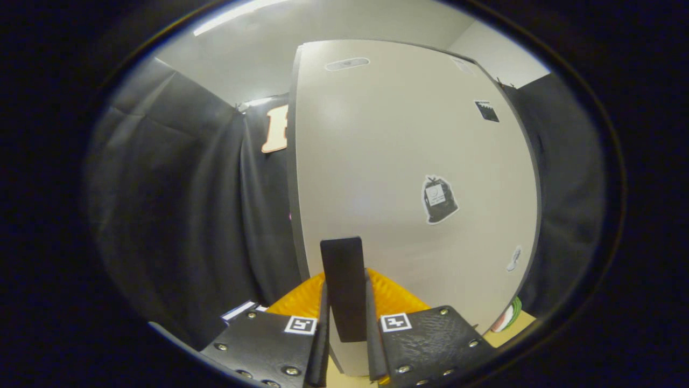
Prompt: Is point <463, 157> in excess of 3.4 in from the lens? Write 1 for yes and 0 for no.
Response: 1

Prompt: dist point <424, 140> to point <420, 97>? [inches] Number only.
Response: 2.5

Prompt: If I'm looking through this camera, how far away is the pale shoe cabinet door @ <398, 162>? [inches] Number only.
Response: 6.0

